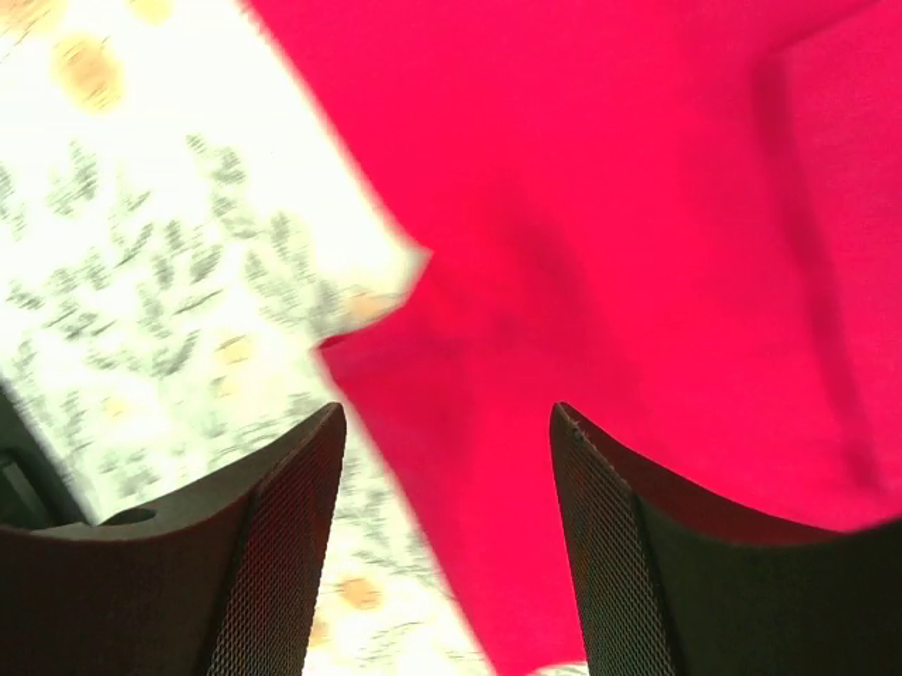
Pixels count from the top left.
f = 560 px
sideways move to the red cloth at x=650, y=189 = Right: 6.9 cm.
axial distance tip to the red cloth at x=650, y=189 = 8.0 cm.
